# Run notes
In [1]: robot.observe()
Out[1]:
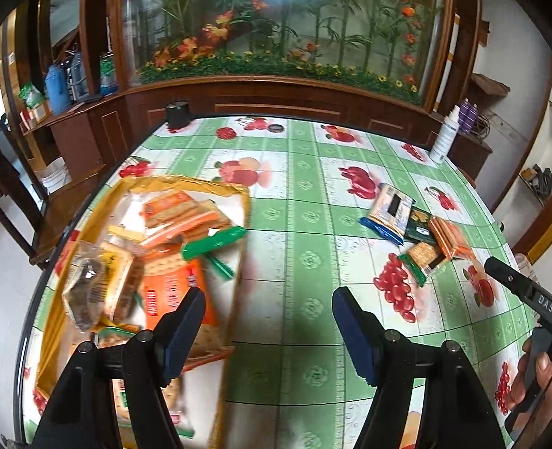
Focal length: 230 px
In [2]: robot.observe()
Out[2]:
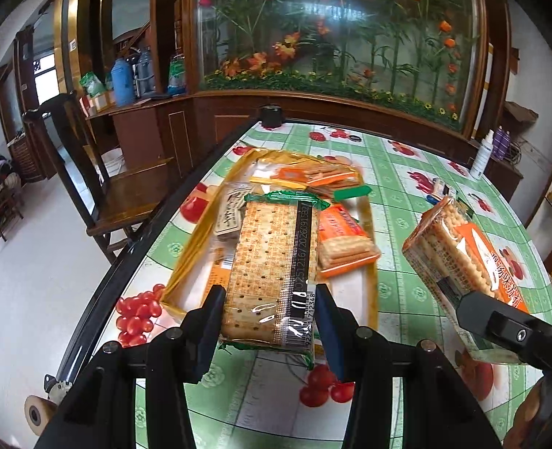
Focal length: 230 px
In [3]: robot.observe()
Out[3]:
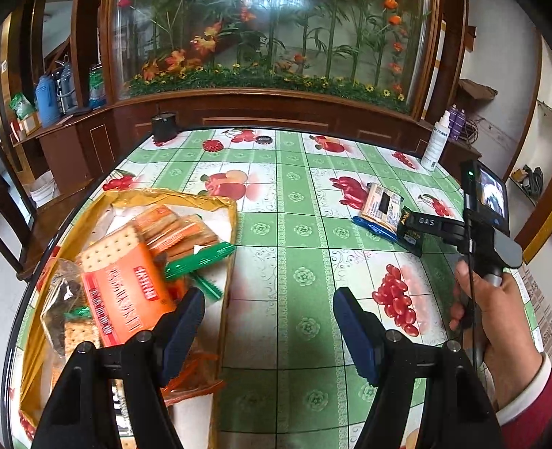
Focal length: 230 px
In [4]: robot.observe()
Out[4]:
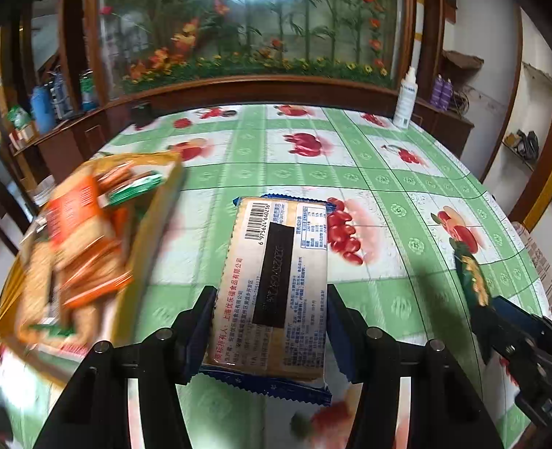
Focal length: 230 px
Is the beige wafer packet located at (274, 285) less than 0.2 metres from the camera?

yes

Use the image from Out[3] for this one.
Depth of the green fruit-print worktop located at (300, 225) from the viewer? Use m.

approximately 0.288 metres

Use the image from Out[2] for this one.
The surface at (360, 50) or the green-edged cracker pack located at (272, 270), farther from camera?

the surface at (360, 50)

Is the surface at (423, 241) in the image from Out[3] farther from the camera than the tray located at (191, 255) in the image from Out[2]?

yes

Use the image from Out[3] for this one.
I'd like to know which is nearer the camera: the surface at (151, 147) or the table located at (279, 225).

the table located at (279, 225)

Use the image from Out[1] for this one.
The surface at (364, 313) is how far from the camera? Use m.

approximately 0.086 metres

